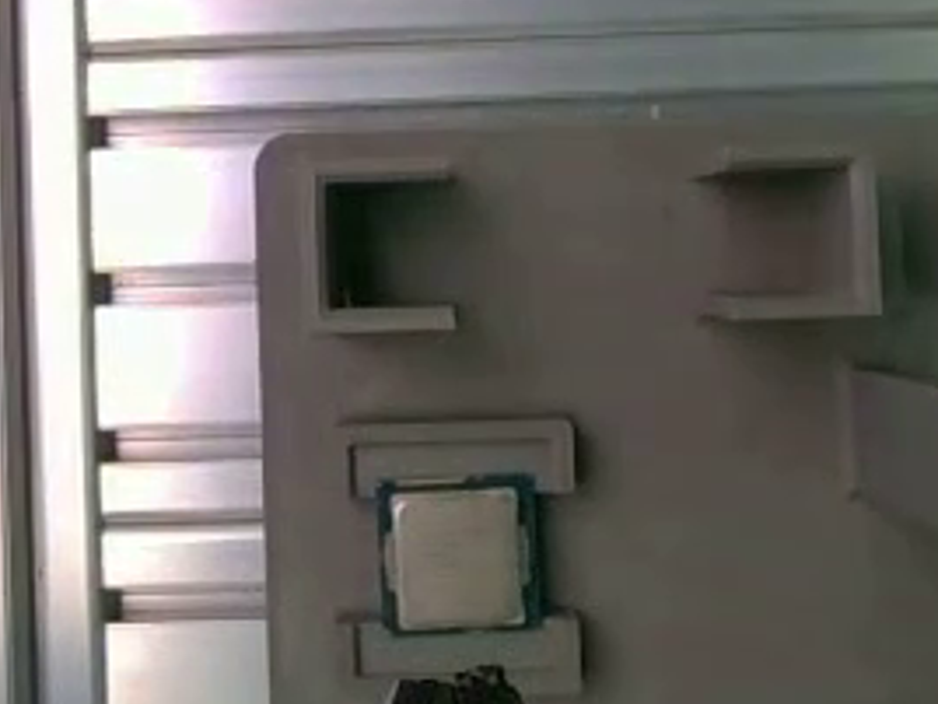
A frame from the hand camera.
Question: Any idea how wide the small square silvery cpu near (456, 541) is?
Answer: The physical width of the small square silvery cpu near (456, 541) comes out to 3.6 cm.

